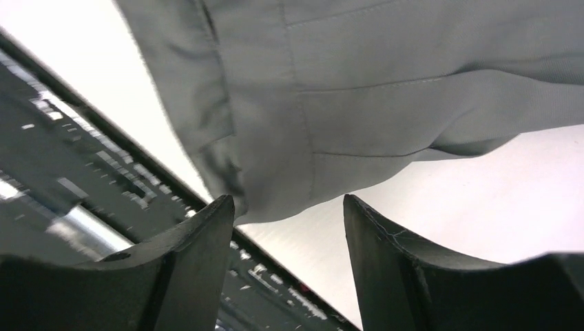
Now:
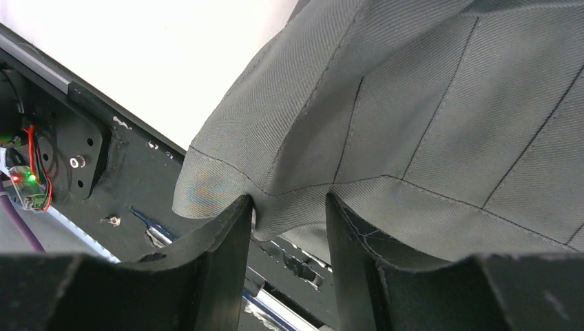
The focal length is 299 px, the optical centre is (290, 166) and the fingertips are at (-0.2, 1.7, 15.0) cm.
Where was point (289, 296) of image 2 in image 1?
[113, 214]
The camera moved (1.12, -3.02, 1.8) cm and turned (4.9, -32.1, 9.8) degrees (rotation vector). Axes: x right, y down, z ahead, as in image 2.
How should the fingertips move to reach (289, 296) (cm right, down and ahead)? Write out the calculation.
In image 1: (113, 214)
Lens distortion: small
Corrected for the turn = (113, 214) rotated by (-4.9, 32.1, -9.8) degrees = (307, 245)
Disparity in y = 245 − 296 = -51 px
Pixels from centre = 245 − 166 = 79 px
Depth = (focal length × move down − pixels from centre × move ahead) ÷ disparity = (299 × (-3.02) − 79 × 1.8) ÷ (-51) = (-902.98 − 142.2) ÷ (-51) = -1045.18 ÷ (-51) = 20.5 cm
Right of the camera = (x − centre x) × depth ÷ focal length = (289 − 290) × 20.5 ÷ 299 = -0.1 cm
Down from the camera = (y − centre y) × depth ÷ focal length = (296 − 166) × 20.5 ÷ 299 = 8.9 cm
Offset = (right, down, depth) − fingertips = (-0.1, 8.9, 20.5) − (-0.2, 1.7, 15.0) = (0.1, 7.2, 5.5) cm
Is that point where the fingertips would close? no
